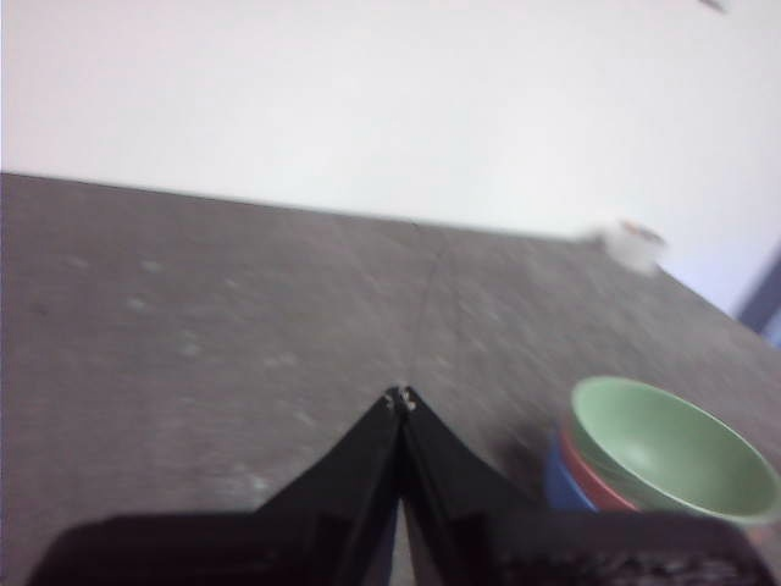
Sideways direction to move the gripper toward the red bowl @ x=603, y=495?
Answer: right
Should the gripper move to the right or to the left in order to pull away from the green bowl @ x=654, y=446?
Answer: left
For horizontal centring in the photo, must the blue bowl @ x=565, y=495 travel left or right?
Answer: left
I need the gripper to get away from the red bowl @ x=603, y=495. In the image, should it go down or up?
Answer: up
